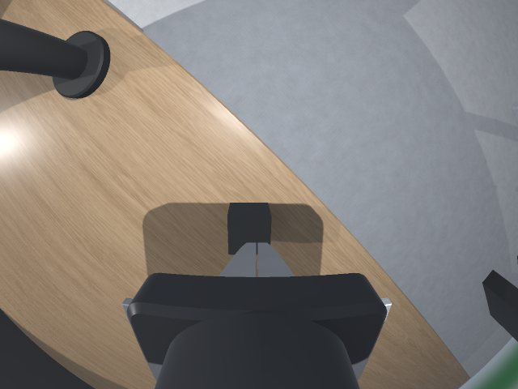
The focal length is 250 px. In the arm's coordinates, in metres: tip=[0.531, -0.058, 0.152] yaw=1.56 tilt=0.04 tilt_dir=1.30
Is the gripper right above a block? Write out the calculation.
Block: pixel (248, 224)
Spot straight below the gripper: (252, 199)
Gap right in the picture ≈ -0.007 m
Gap up in the picture ≈ -0.014 m
Picture right, in the arm's axes = (cos(yaw), sin(yaw)) = (cos(1.56), sin(1.56)) = (0.011, 1.000)
Picture up, in the arm's axes = (-sin(yaw), cos(yaw)) = (-1.000, 0.011)
Move = gap right × picture right + gap up × picture up = -0.007 × (0.011, 1.000) + (-0.014) × (-1.000, 0.011) = (0.014, -0.007) m
Target = tip + move = (0.531, -0.058) + (0.014, -0.007) = (0.545, -0.065) m
Length of the move = √(0.014² + (-0.007)²) = 0.016 m
Lined up (within 0.02 m)? 0.016 < 0.02, so yes
